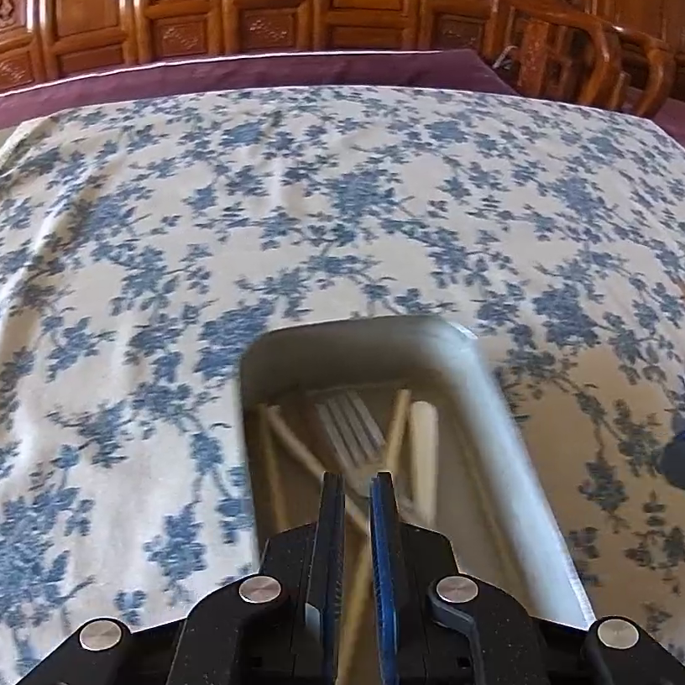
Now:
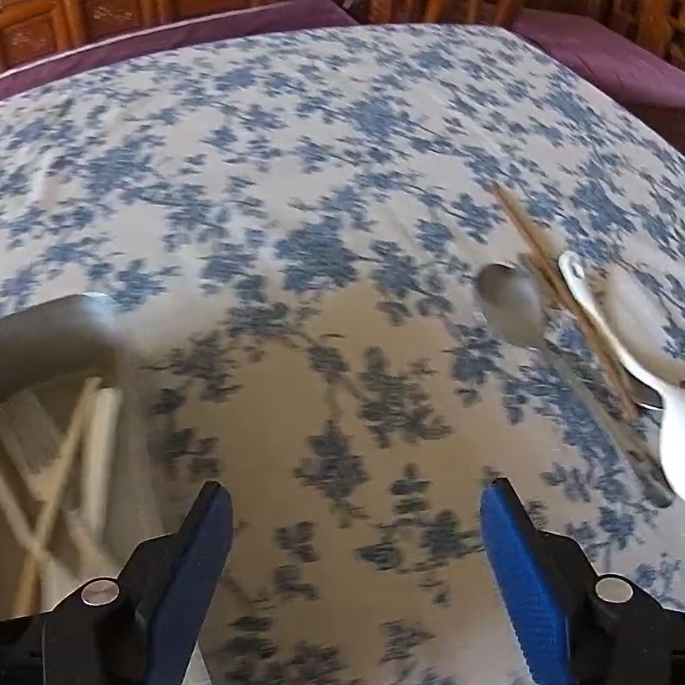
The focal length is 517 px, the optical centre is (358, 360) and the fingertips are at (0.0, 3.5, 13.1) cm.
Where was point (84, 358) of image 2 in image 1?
[396, 371]
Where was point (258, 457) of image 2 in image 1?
[554, 474]
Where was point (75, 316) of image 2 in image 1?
[418, 335]
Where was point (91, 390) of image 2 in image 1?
[406, 401]
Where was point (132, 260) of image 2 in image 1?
[407, 288]
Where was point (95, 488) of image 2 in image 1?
[427, 487]
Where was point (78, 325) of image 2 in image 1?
[417, 343]
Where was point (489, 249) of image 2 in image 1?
[683, 333]
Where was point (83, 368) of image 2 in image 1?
[392, 379]
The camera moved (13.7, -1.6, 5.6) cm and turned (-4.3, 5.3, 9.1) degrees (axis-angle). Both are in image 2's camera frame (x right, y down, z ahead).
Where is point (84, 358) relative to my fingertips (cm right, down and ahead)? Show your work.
In image 1: (396, 371)
Lens distortion: too large to triangulate
Estimated depth ≈ 24.0 cm
Right of the camera ≈ -14.1 cm
Down from the camera ≈ -0.1 cm
Offset = (right, down, depth) - fingertips = (-14.1, -0.1, 24.0) - (0.0, 3.5, 13.1) = (-14.1, -3.6, 10.9) cm
Between the fingers? no
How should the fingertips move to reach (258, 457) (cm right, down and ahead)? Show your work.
In image 1: (554, 474)
Lens distortion: too large to triangulate
Estimated depth ≈ 23.1 cm
Right of the camera = (x - centre x) * depth / focal length = (258 - 358) * 23.1 / 517 = -4.5 cm
Down from the camera = (y - centre y) * depth / focal length = (457 - 360) * 23.1 / 517 = 4.3 cm
Offset = (right, down, depth) - fingertips = (-4.5, 4.3, 23.1) - (0.0, 3.5, 13.1) = (-4.5, 0.8, 10.0) cm
Between the fingers? no
